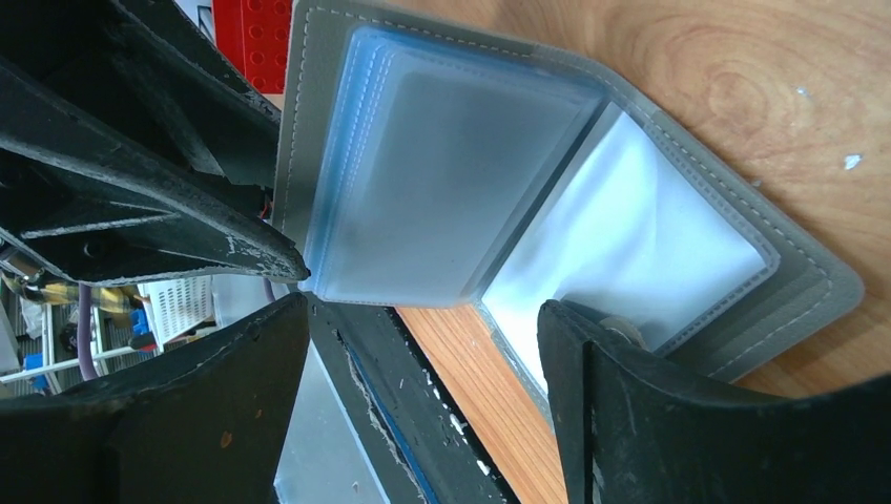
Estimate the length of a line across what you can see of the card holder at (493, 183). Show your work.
Physical span: about 13.0 cm
Edges: (285, 103), (808, 333)
Span in pixels = sqrt((808 - 285)^2 + (333 - 103)^2) = 571 px
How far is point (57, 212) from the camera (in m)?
0.13
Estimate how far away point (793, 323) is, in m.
0.10
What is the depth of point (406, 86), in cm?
10.5
